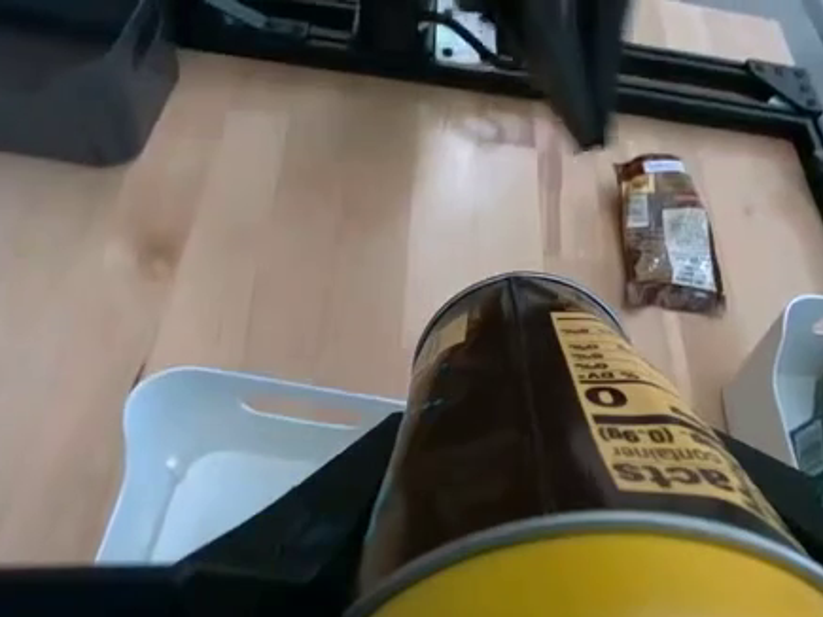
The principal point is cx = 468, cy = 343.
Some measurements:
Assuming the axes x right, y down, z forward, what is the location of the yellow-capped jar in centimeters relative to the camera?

(1.1, 0.8, 6.7)

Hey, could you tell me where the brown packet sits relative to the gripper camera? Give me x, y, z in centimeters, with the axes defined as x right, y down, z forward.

(14.5, -8.2, 44.4)

